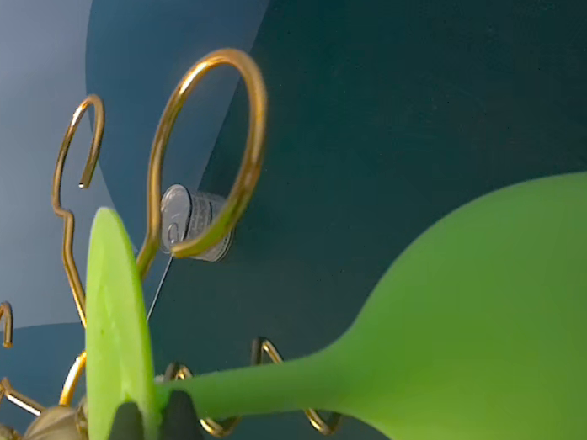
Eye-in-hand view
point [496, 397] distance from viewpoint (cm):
13.8
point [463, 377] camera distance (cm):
13.9
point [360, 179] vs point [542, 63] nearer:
point [542, 63]
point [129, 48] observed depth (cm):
67.9
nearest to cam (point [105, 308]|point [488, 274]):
point [105, 308]
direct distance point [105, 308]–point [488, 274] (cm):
8.4
